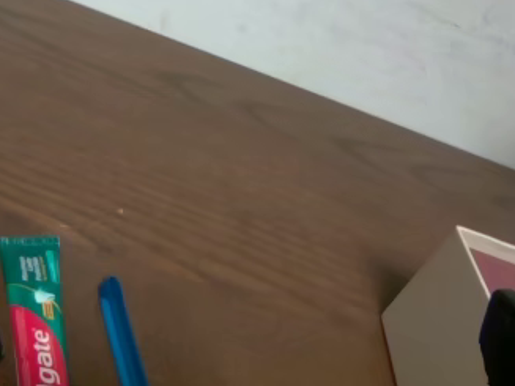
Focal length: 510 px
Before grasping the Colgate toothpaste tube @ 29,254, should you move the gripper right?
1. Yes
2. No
2.
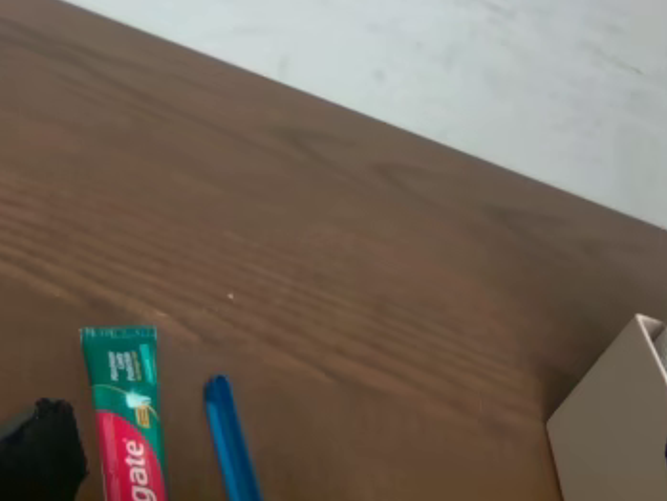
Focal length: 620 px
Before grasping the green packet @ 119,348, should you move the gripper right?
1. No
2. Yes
1.
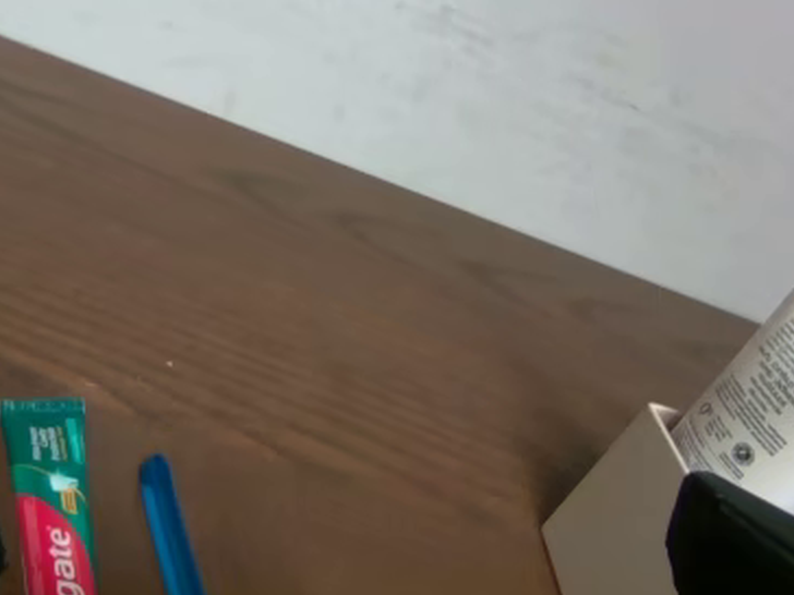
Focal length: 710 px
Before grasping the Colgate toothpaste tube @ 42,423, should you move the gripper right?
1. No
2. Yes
1.
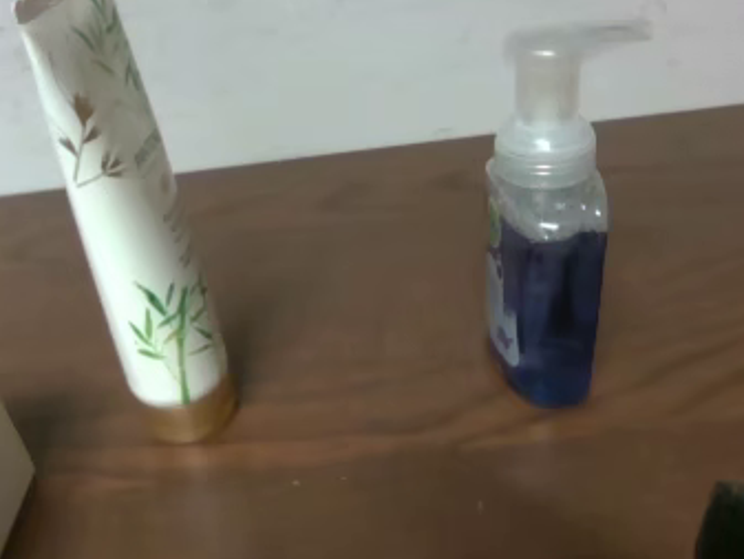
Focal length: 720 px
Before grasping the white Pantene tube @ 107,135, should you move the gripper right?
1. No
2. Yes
1.
